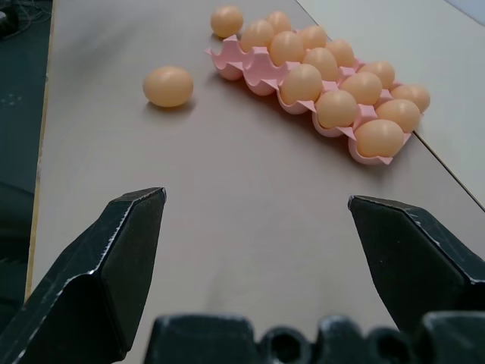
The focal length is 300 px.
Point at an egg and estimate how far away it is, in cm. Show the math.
Position in the image: (167, 85)
Opposite edges: (142, 86), (192, 86)
Span in the image = 192 - 142 = 50 px
True span: about 4.7 cm
Distance = focal length * true span / span in the image = 300 * 4.7 / 50 = 28.2 cm
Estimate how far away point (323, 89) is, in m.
0.296
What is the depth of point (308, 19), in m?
0.472
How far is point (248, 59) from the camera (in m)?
0.323
